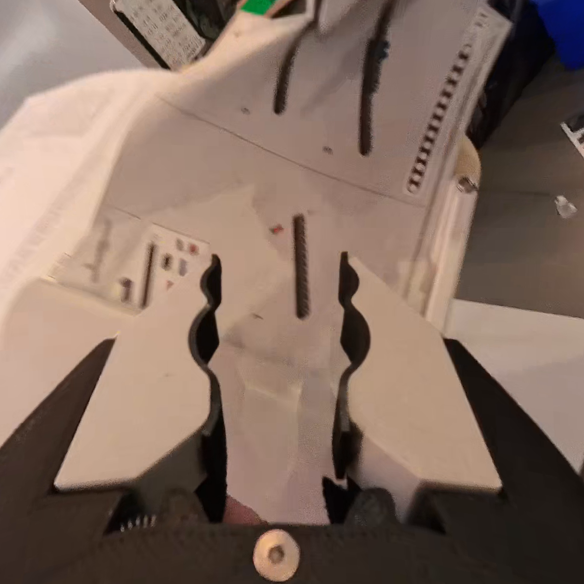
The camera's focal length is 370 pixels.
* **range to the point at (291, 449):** 6.3 inches
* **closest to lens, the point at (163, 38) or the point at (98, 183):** the point at (98, 183)
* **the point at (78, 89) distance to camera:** 12.3 inches
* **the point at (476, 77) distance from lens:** 9.6 inches
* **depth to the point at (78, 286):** 7.9 inches
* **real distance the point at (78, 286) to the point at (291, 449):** 5.7 inches
